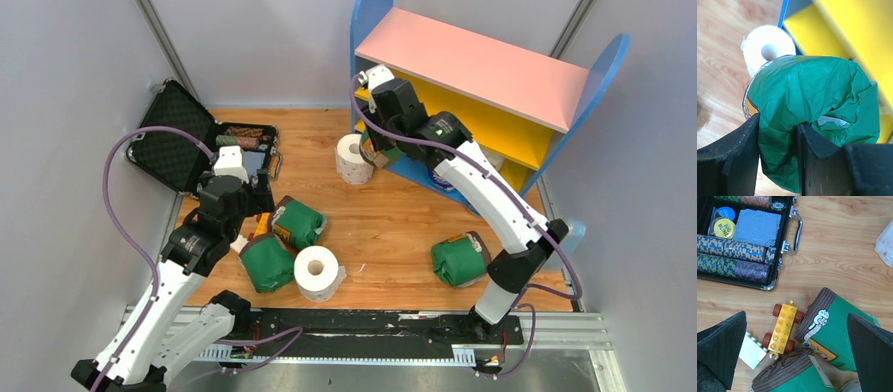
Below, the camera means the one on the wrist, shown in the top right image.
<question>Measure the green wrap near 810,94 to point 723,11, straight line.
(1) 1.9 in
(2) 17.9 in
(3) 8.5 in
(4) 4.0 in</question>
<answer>2</answer>
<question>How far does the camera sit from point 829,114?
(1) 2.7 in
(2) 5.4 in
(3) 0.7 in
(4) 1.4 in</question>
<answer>2</answer>
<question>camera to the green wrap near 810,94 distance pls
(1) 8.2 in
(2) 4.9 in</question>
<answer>2</answer>
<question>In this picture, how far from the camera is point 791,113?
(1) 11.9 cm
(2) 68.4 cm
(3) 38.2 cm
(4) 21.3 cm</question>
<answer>1</answer>
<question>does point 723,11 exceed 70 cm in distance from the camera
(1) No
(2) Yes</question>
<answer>1</answer>
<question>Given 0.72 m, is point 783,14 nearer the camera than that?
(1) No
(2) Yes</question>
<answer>2</answer>
